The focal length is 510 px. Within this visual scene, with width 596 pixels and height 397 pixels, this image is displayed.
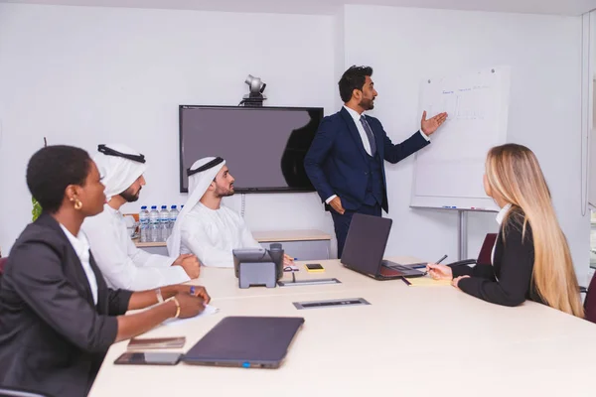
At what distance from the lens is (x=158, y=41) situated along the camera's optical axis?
4445mm

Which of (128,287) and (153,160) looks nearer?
(128,287)

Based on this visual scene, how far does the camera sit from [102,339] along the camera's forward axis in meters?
1.47

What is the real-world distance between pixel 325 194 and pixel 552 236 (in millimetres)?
2120

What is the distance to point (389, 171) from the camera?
4.56 meters

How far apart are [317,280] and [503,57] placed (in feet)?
11.1

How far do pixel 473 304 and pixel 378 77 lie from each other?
2923 mm

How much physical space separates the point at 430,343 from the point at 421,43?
363 cm

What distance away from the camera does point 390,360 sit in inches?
53.7

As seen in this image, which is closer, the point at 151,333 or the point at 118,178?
the point at 151,333

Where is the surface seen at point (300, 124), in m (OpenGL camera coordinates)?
(0.02, 0.66, -4.59)

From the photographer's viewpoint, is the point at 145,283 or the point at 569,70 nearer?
the point at 145,283

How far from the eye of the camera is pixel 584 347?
1.45 metres

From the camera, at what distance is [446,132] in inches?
167

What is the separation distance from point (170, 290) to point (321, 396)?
102cm

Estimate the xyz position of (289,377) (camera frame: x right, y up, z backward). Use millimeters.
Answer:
(-21, -441, -1258)

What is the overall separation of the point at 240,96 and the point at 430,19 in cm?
183

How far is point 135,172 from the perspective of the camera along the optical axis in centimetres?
274

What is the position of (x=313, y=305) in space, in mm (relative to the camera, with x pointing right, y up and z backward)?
(59, -406, -1943)

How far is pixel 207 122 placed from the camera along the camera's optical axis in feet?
14.6

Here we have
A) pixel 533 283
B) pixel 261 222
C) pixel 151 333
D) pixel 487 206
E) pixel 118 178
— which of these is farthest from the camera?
pixel 261 222

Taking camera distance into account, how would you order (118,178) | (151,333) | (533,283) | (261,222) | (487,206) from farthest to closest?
1. (261,222)
2. (487,206)
3. (118,178)
4. (533,283)
5. (151,333)

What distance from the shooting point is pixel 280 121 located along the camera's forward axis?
4.56 m
